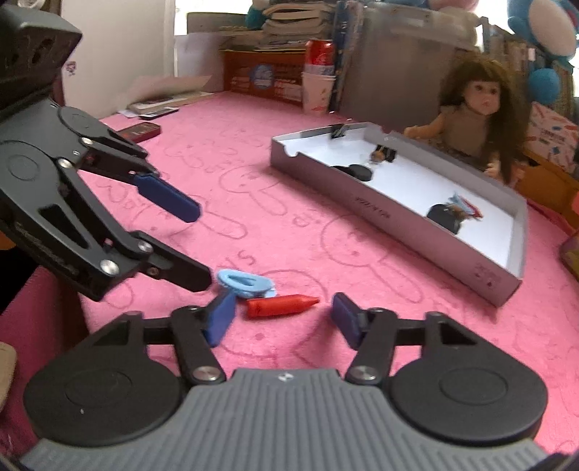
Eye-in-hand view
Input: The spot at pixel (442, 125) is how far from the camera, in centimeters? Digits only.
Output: 40.3
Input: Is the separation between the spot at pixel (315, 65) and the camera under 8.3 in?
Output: nope
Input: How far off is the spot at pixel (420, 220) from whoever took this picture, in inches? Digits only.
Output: 8.2
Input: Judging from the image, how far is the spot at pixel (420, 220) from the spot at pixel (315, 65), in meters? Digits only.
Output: 0.461
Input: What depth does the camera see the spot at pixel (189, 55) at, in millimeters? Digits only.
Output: 672
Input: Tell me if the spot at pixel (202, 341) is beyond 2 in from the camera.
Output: yep
